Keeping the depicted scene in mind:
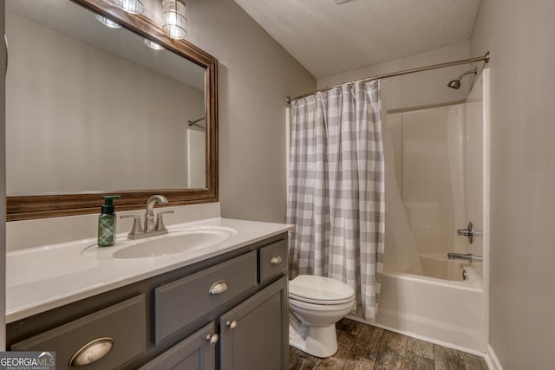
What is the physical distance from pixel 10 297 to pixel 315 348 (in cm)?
159

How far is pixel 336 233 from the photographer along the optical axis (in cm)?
192

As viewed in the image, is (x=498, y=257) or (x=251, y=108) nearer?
(x=498, y=257)

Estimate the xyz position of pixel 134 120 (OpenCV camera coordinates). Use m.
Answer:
(-0.67, -0.31, 1.16)

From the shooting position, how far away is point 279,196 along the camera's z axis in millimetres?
2180

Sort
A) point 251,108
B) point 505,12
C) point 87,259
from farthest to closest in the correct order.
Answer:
point 251,108
point 505,12
point 87,259

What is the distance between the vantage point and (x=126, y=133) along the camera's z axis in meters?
1.13

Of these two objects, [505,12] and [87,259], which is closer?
[87,259]

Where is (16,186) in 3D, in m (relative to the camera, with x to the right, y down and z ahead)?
(-0.86, 0.01, 0.82)

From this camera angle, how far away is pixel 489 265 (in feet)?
5.12

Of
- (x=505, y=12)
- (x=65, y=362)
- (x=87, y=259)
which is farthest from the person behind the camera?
(x=505, y=12)

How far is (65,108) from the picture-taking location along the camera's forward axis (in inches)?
36.6

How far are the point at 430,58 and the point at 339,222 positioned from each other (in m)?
1.79

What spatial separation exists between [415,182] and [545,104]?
68.0 inches

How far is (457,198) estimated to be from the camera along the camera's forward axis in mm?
2352

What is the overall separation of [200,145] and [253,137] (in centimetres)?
51

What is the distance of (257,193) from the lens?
191 centimetres

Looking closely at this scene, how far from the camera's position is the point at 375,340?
1734 millimetres

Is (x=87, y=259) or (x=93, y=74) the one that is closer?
(x=87, y=259)

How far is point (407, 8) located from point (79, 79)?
204cm

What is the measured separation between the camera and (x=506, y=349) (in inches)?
50.0

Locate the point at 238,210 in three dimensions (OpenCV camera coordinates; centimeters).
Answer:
(-27, 17, 172)

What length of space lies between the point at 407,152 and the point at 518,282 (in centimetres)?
165
